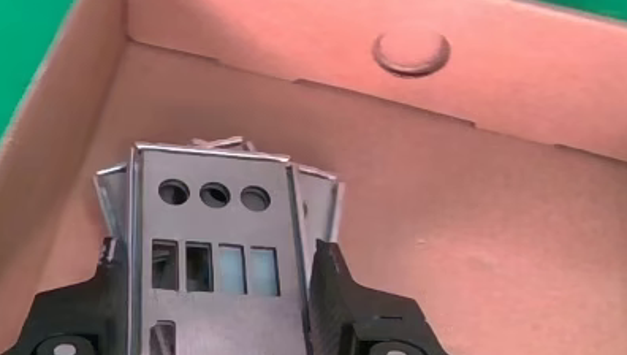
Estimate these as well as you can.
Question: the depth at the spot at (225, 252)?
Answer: 7.0in.

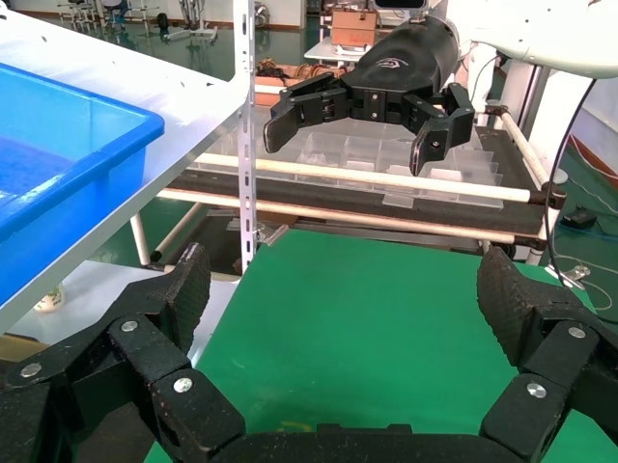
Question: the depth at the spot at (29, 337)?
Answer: 27.1in.

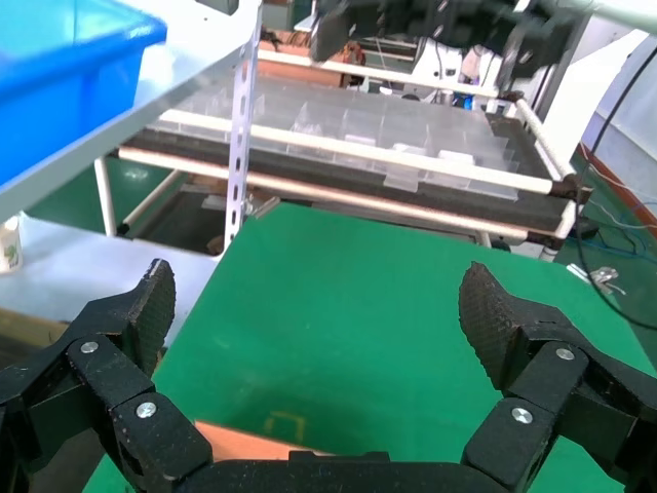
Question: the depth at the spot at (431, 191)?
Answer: 34.4in.

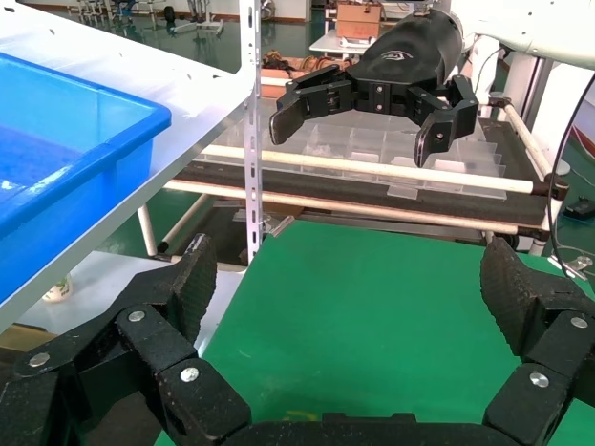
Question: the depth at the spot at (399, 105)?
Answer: 12.1in.

